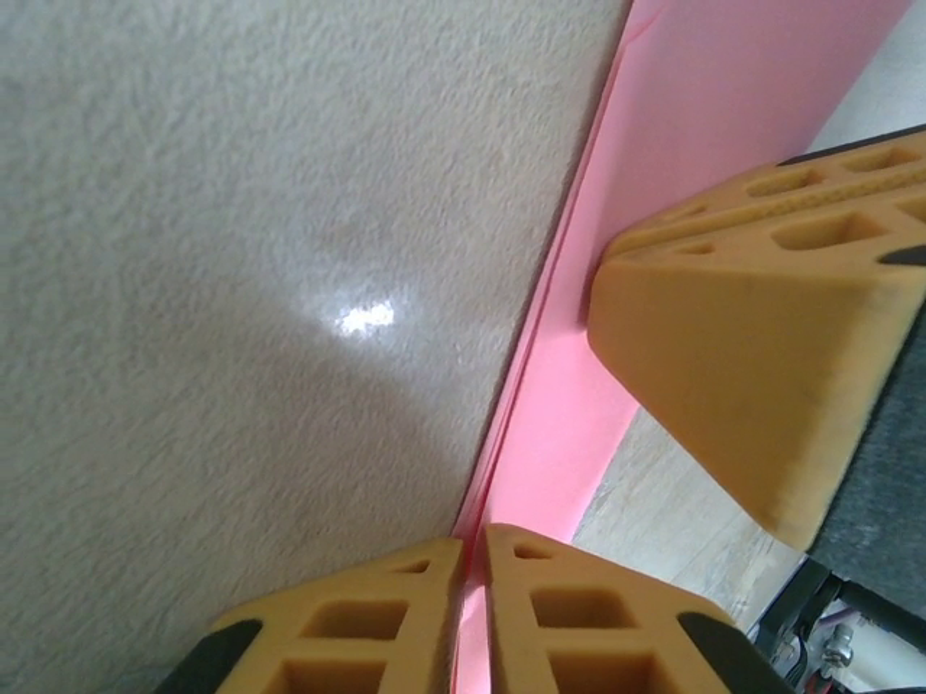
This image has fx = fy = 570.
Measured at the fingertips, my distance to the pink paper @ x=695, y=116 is 79 mm.
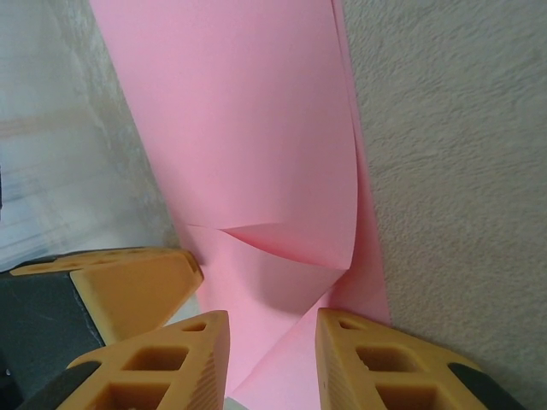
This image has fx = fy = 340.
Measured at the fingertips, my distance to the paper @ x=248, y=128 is 54 mm.
